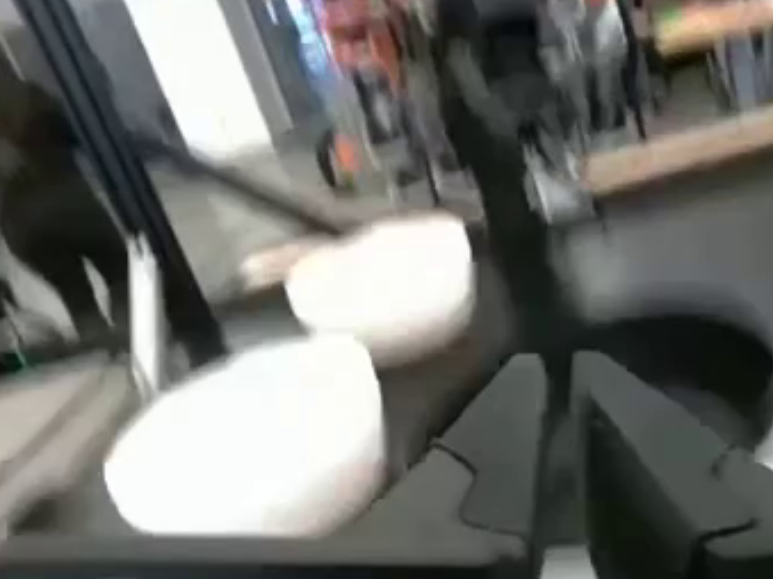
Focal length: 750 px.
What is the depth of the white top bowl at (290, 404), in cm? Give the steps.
Physical size ≈ 15.8 cm
Edge pixels: (119, 436), (384, 436)
Apparent size = 384 - 119 = 265 px
Distance = focal length · physical size / apparent size = 750 · 15.8 / 265 = 44.7 cm
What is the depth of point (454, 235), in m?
0.618
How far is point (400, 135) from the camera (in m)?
2.317
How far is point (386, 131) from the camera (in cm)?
232.0
